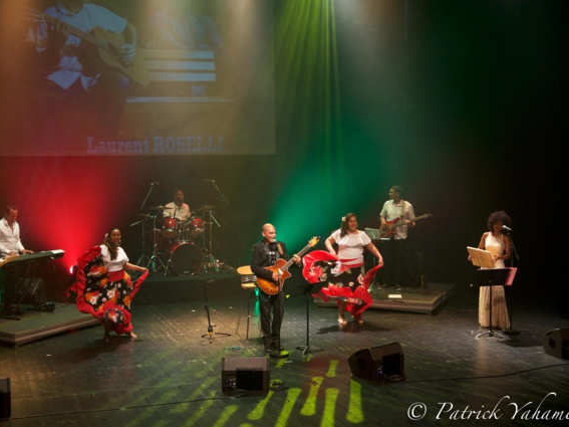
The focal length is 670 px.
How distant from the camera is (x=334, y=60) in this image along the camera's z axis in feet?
45.1

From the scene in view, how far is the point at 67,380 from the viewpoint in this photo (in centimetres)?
727

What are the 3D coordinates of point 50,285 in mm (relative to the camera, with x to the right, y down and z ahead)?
(-4214, 1302, 12079)

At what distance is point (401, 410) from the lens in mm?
6145

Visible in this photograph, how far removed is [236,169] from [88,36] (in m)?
3.89

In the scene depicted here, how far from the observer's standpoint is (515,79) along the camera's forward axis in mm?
13080

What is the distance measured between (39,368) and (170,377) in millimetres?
1673

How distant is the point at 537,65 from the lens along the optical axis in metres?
12.9

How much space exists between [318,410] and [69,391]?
2.60m

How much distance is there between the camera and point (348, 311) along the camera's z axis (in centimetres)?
1059

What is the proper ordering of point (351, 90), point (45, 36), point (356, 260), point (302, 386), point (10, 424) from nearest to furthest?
point (10, 424) → point (302, 386) → point (356, 260) → point (45, 36) → point (351, 90)

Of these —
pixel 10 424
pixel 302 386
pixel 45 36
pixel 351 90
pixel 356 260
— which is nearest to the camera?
pixel 10 424

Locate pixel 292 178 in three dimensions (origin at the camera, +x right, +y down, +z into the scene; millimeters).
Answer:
(169, -741, 14249)

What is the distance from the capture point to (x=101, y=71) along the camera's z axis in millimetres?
12145

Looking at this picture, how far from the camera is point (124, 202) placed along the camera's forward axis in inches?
521

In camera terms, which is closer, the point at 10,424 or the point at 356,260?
the point at 10,424

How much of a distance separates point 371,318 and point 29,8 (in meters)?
7.82

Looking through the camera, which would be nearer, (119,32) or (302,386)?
(302,386)

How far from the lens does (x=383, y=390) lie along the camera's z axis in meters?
6.69

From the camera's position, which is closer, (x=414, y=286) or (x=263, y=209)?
(x=414, y=286)

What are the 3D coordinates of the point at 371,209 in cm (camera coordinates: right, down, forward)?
(185, -9, 1439)

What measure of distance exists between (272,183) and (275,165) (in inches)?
15.1

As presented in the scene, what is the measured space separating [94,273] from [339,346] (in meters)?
3.31
